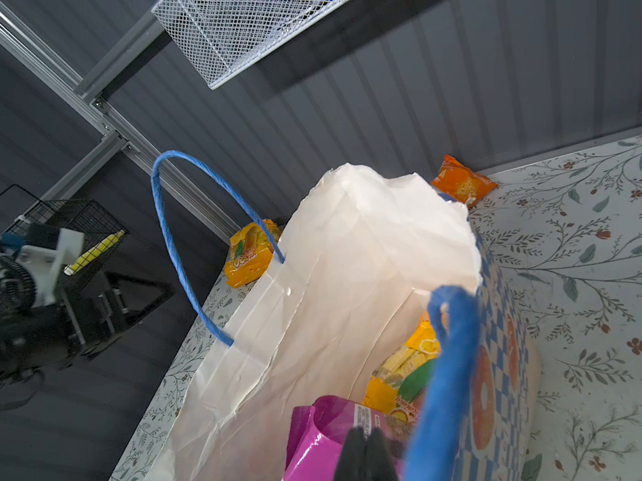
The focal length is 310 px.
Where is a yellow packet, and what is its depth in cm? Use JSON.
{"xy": [249, 259], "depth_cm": 73.7}
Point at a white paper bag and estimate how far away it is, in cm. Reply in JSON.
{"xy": [377, 242], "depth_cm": 32.8}
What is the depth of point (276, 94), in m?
0.603
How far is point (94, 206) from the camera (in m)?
0.686
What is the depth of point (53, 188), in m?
0.630
